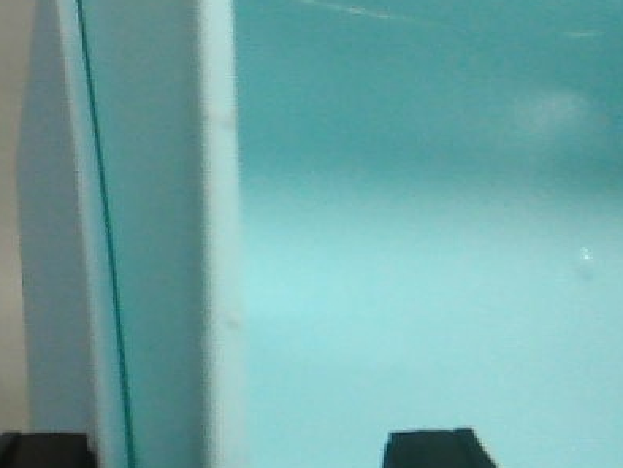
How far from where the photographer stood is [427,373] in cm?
22.0

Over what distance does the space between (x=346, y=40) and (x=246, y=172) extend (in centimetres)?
4.7

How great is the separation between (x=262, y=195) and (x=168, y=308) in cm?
12.6

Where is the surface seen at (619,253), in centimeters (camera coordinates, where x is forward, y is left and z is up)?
(25.2, -9.3, -0.6)

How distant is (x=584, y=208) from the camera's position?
249 millimetres

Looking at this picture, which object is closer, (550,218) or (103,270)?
(103,270)

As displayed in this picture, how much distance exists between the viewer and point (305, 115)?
0.729 feet

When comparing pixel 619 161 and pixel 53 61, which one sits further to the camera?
pixel 619 161

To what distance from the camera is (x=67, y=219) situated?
137 mm

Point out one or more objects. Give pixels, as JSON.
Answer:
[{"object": "bin", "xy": [489, 222]}]

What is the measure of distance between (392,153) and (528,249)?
4.9cm

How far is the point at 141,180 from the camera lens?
0.103m

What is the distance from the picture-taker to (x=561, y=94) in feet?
0.842

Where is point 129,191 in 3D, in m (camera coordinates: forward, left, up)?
(0.108, 0.025, 0.006)

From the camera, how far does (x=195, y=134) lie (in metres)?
0.085

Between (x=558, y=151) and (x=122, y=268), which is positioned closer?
(x=122, y=268)

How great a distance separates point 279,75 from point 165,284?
0.452 ft

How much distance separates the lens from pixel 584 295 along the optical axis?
243mm
